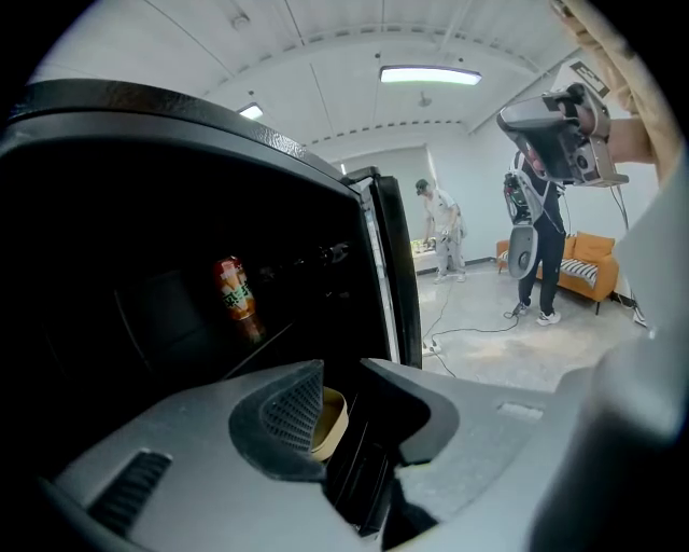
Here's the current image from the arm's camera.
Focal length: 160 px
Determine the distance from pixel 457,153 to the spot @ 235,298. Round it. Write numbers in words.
Four hundred thirty centimetres
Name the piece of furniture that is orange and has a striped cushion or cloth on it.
A sofa
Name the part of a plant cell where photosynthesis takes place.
The chloroplast
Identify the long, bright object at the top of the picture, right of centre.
A ceiling light
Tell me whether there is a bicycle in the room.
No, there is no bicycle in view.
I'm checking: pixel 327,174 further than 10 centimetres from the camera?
Yep
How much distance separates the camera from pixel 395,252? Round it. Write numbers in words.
Twenty-five centimetres
